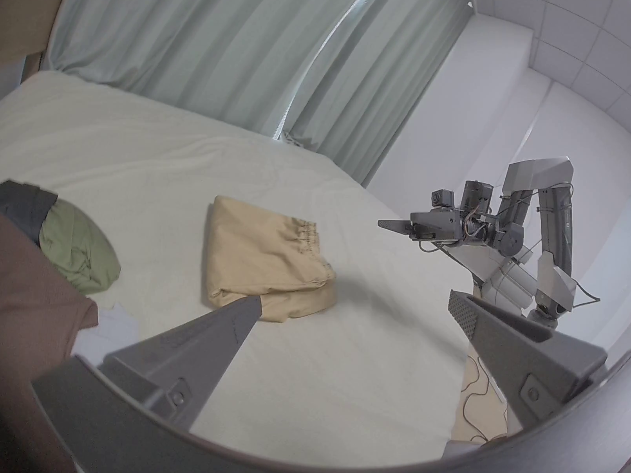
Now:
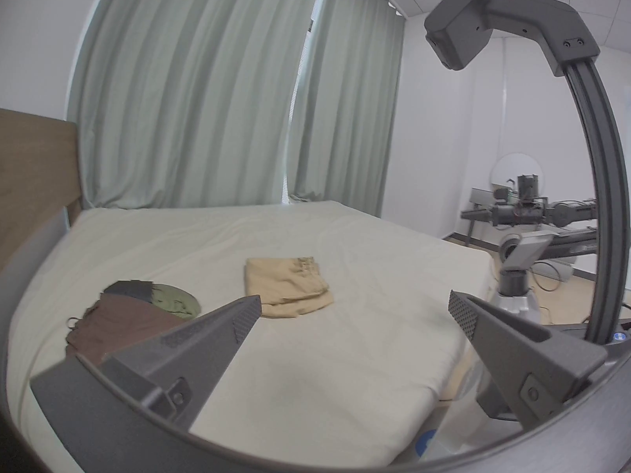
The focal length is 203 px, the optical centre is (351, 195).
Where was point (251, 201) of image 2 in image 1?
[238, 121]
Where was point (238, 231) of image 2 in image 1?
[213, 151]
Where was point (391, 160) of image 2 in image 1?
[398, 140]
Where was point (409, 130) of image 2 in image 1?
[429, 119]
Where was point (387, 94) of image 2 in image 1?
[424, 73]
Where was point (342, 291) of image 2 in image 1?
[345, 284]
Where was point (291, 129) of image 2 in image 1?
[317, 59]
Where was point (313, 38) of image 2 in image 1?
out of view
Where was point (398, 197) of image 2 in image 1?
[389, 180]
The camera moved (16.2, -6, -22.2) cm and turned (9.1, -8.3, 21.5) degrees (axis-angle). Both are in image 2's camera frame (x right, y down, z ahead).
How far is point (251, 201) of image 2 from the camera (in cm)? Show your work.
Match in image 1: (238, 121)
Lens distortion: too large to triangulate
Depth ≈ 145.6 cm
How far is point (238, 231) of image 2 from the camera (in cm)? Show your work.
Match in image 1: (213, 151)
Lens distortion: too large to triangulate
Depth ≈ 91.4 cm
